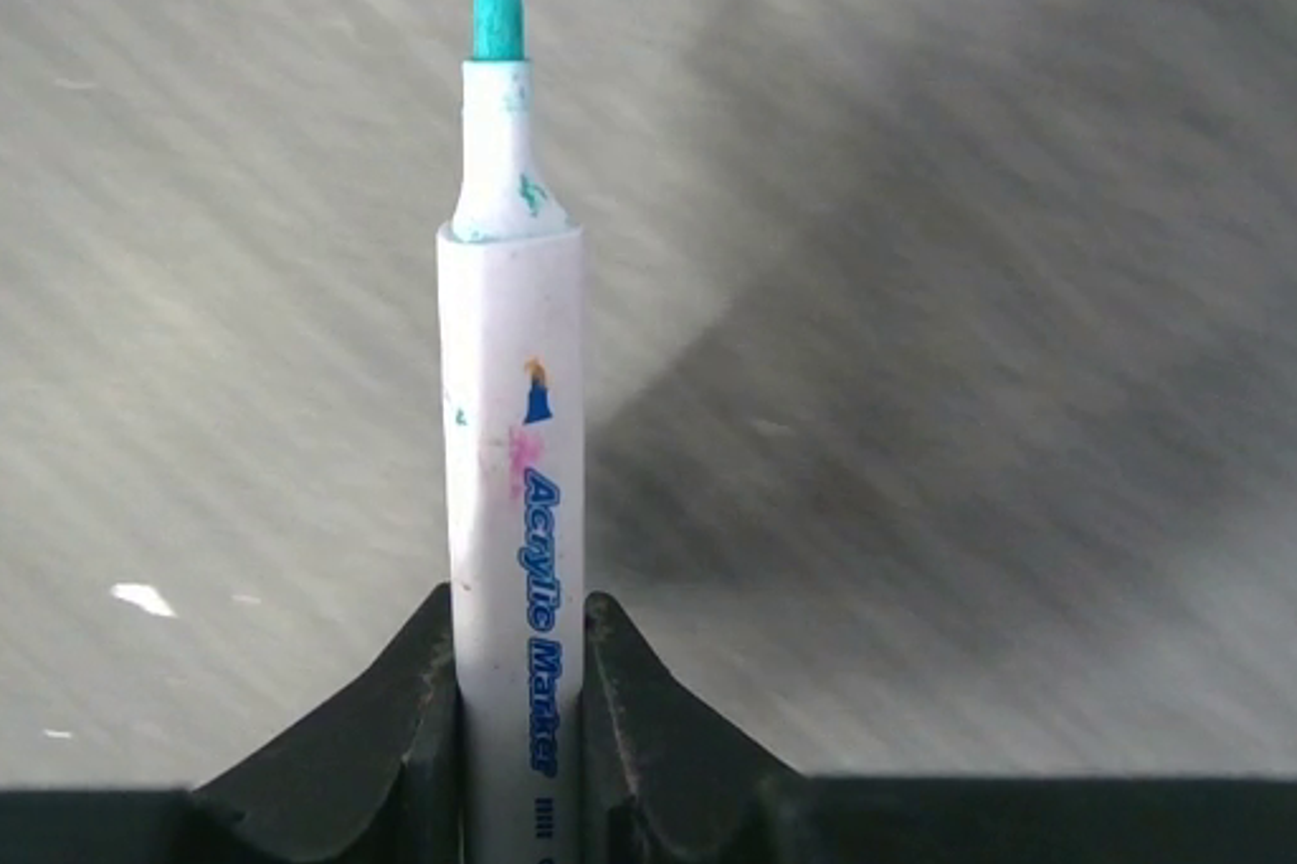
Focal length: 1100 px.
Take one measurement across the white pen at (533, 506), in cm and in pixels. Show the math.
Physical size ≈ 1.2 cm
Opposite edges: (449, 506), (581, 506)
Size in pixels = 581 - 449 = 132 px
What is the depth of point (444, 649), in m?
0.116
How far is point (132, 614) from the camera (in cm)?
21.2
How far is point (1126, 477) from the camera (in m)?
0.119
